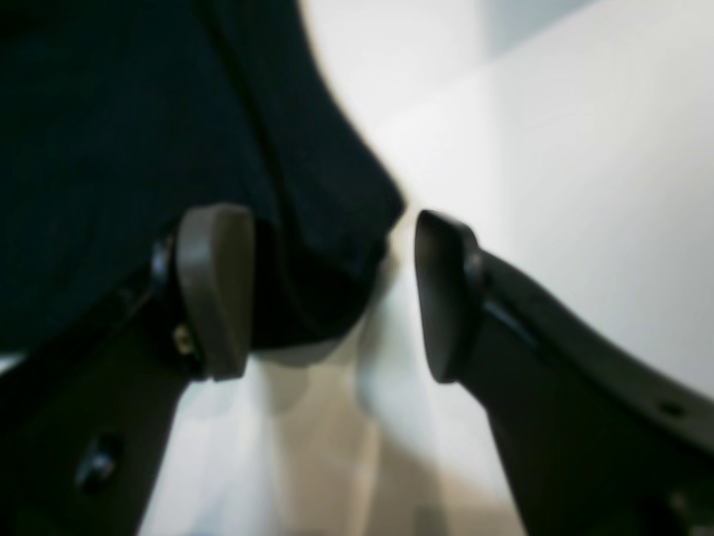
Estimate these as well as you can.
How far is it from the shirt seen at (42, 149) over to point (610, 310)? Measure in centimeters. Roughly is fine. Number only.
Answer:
18
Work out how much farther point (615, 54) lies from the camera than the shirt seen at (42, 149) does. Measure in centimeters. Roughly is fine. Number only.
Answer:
4
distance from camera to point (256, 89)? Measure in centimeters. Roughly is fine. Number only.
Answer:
12
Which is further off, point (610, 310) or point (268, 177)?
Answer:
point (610, 310)
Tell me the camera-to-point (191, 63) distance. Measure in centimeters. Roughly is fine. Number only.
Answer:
12
